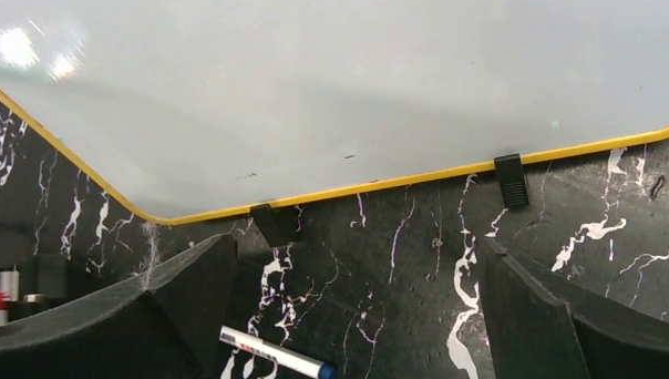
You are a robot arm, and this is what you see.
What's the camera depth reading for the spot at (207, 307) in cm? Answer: 12.9
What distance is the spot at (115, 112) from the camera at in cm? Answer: 25.9
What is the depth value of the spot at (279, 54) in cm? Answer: 21.7
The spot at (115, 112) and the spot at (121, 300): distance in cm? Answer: 18.9
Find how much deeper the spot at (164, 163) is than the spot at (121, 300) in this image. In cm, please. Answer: 19.4
